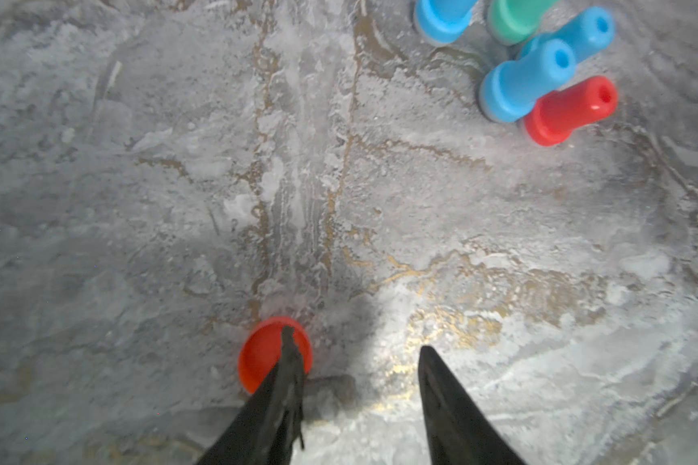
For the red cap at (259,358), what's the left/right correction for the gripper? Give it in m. Left 0.038 meters.
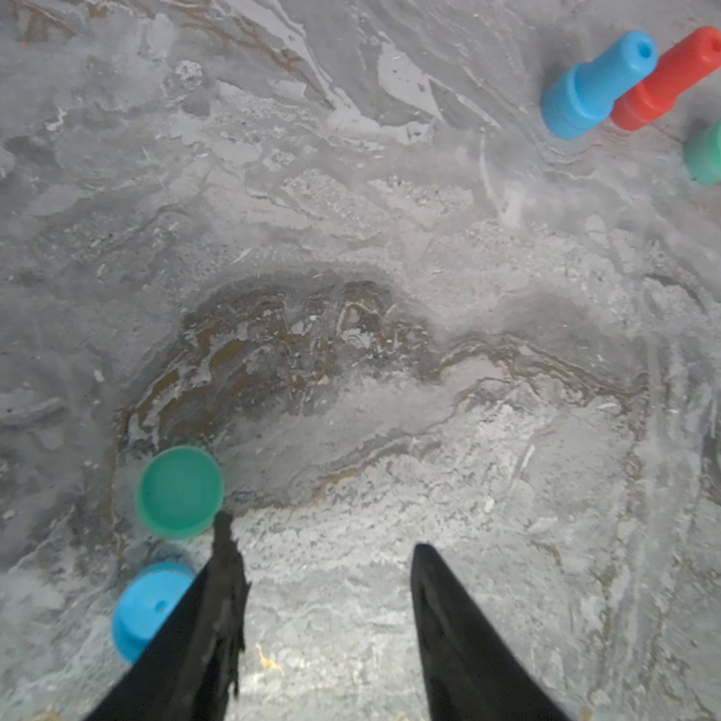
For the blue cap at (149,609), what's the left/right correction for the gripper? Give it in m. Left 0.054 meters.
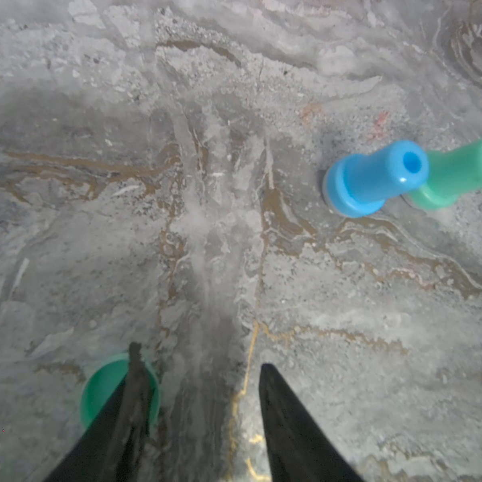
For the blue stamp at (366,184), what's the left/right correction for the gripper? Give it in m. Right 0.064 meters.
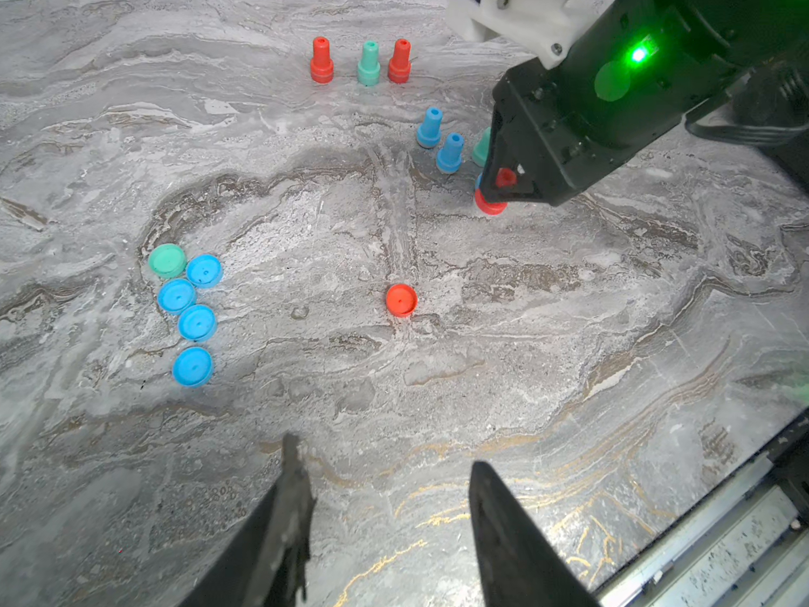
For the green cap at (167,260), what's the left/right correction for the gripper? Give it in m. Left 0.179 meters.
